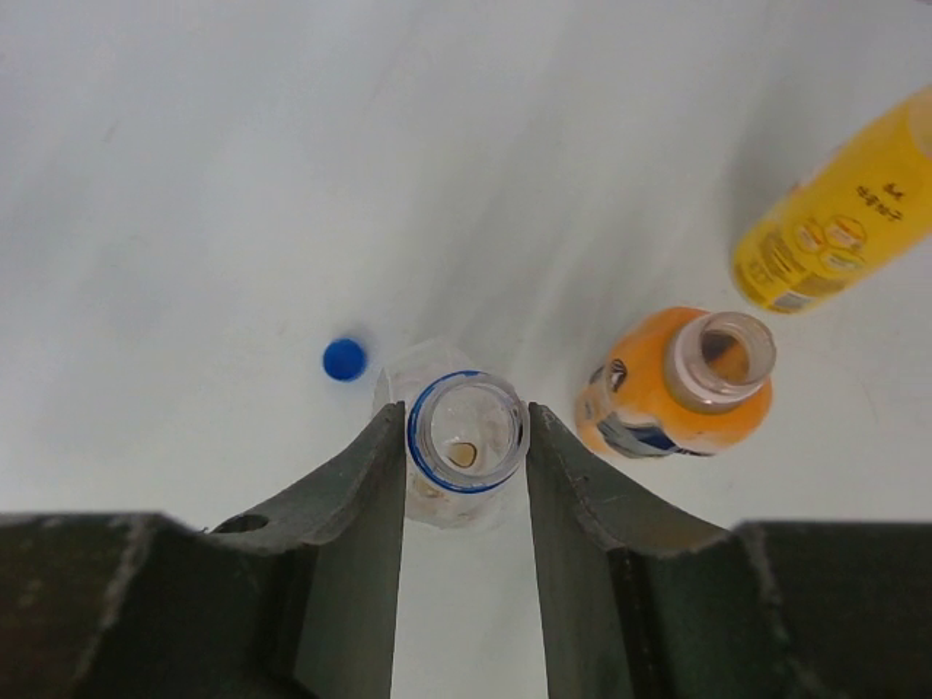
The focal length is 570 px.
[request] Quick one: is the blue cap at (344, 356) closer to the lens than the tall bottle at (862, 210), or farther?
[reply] farther
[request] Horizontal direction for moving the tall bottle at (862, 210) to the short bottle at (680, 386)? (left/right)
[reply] left
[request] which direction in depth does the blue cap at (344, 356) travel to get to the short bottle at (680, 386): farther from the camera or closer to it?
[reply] closer
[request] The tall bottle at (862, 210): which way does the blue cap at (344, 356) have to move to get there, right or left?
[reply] right
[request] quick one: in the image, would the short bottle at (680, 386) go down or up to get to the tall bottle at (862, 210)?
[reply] up
